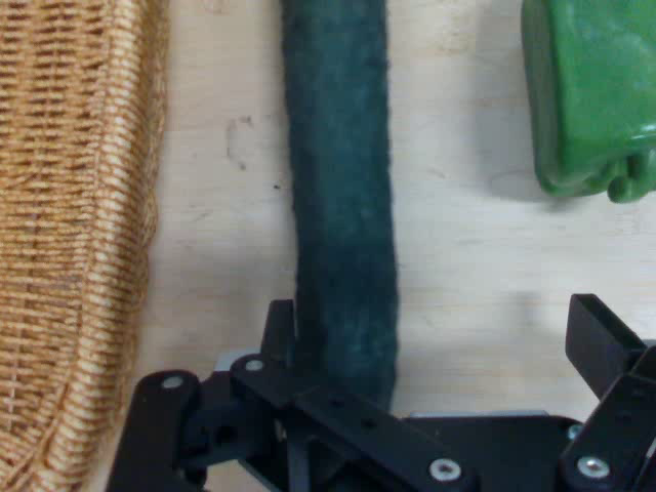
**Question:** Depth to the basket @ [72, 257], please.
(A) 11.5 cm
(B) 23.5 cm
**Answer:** B

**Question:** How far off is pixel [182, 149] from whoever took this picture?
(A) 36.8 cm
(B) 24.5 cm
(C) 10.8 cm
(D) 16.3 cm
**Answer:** B

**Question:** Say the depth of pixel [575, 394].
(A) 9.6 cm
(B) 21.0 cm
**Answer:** B

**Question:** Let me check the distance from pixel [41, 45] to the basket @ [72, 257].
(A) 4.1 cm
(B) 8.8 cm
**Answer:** B

